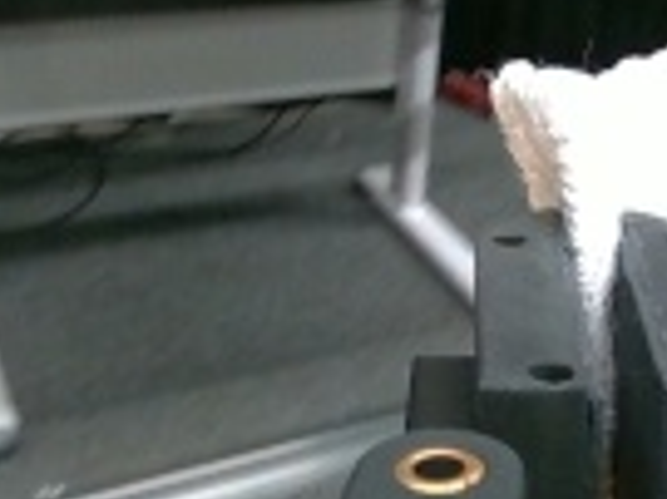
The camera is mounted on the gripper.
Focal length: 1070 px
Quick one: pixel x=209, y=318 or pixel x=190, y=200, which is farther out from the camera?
pixel x=190, y=200

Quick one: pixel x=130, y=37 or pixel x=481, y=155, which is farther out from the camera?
pixel x=481, y=155

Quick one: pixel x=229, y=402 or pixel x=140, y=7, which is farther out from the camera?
pixel x=140, y=7

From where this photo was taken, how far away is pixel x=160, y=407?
1.43 m

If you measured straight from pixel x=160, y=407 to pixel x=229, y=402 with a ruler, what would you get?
0.09 m

